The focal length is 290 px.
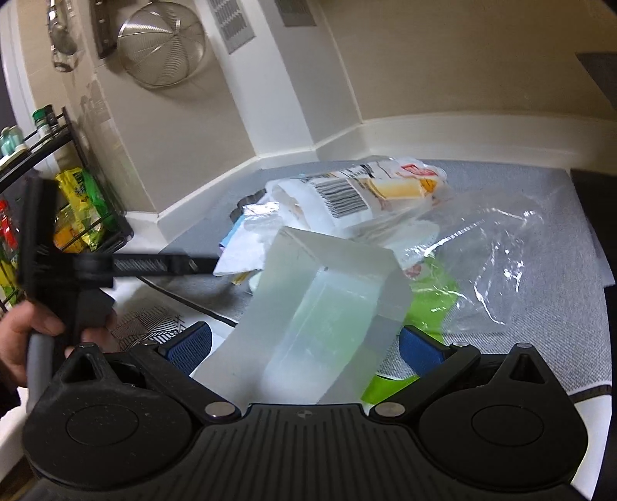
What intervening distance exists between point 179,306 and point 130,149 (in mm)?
279

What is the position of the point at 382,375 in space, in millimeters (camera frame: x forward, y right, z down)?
(126, 34, 54)

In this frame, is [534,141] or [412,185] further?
[534,141]

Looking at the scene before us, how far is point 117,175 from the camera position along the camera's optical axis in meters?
0.48

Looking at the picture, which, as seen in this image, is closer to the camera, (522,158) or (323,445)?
(323,445)

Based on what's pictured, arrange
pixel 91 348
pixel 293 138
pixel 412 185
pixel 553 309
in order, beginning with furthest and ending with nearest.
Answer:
pixel 293 138 > pixel 412 185 > pixel 553 309 > pixel 91 348

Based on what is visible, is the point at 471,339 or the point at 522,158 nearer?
the point at 471,339

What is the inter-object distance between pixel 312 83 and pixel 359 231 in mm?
350

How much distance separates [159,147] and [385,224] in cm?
38.6

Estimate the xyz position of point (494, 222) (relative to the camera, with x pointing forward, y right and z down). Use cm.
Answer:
(14.1, 10.6, -2.1)

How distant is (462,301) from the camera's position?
146 mm

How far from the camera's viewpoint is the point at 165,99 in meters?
0.38

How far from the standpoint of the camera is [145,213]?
0.47 m

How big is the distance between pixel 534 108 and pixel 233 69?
49.7cm

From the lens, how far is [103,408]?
4.8 cm

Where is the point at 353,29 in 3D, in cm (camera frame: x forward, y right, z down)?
(38.2, 7.6, -39.7)

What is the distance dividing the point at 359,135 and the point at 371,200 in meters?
0.35

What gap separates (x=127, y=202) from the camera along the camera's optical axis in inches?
21.65

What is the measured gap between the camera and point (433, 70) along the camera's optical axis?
35.6cm

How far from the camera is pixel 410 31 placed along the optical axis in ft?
1.09

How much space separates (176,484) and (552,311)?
16.2 centimetres

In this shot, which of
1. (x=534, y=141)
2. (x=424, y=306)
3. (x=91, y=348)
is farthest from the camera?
(x=534, y=141)

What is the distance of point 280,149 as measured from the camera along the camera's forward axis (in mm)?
487
